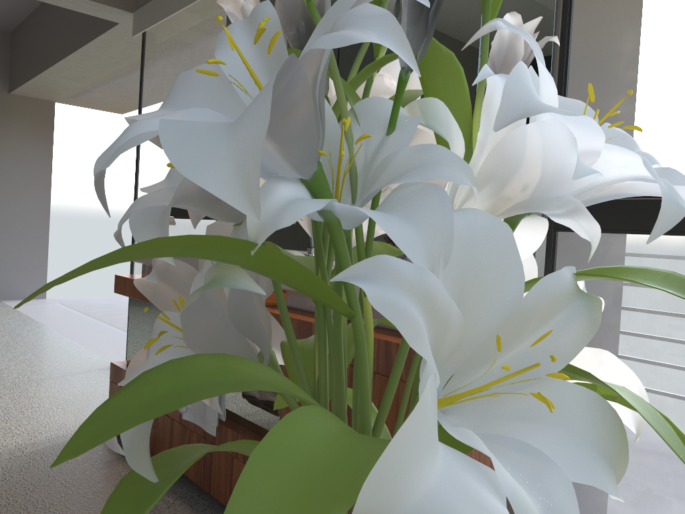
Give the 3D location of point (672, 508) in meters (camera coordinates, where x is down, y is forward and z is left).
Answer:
(2.24, 5.16, -2.87)

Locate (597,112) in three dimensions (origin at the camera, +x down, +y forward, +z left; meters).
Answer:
(-0.10, 0.43, -0.19)

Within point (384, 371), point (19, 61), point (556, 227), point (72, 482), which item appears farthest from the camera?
point (19, 61)

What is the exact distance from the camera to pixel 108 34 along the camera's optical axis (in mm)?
4331

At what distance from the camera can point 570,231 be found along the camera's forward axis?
1562 millimetres

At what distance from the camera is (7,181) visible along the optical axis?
6.68 meters

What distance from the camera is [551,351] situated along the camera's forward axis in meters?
0.35

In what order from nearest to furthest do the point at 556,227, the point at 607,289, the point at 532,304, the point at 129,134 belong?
the point at 129,134
the point at 532,304
the point at 556,227
the point at 607,289

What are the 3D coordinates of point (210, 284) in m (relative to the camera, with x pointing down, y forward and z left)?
(0.02, 0.35, 0.08)

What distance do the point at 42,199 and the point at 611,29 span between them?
6366 mm

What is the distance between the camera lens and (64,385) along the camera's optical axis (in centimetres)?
339

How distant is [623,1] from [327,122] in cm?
636

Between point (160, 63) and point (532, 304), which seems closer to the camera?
point (532, 304)

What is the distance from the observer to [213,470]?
6.46 ft

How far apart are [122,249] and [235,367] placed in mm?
105

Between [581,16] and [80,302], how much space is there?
6143mm

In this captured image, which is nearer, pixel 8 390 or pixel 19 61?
pixel 8 390

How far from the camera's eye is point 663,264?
338 cm

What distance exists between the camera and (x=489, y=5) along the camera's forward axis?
440mm

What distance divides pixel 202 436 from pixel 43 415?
1.27 m

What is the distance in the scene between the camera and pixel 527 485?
0.98 feet

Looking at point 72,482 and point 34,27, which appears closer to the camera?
point 72,482

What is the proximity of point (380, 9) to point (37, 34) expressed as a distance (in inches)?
257
